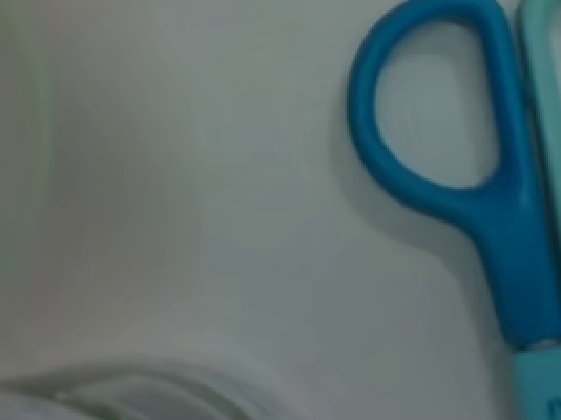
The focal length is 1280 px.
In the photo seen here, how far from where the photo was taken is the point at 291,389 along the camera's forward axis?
19.6cm

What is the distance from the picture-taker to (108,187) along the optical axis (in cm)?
20.1

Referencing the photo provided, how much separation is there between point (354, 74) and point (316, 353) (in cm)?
4.3

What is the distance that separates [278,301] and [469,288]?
2.9 cm

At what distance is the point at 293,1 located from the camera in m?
0.20

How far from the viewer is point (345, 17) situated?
7.84 inches

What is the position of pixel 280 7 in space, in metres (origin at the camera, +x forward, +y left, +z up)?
(0.200, 0.000, 0.032)

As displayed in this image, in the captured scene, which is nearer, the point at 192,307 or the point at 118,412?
the point at 118,412

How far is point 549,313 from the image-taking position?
0.19 meters

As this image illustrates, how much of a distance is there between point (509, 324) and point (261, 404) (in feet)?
0.13

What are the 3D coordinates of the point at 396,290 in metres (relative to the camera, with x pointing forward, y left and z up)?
(0.195, -0.018, -0.012)

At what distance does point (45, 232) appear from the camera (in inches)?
7.95

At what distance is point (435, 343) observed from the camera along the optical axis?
194 millimetres

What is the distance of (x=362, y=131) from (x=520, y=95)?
0.97 inches

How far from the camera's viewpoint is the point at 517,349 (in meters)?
0.19

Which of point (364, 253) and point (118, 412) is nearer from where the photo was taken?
point (118, 412)

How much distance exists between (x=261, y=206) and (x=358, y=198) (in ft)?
0.05

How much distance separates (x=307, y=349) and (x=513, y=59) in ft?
0.18

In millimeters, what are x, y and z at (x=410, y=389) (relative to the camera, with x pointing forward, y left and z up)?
(194, -20, -27)

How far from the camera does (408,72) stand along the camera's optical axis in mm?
197
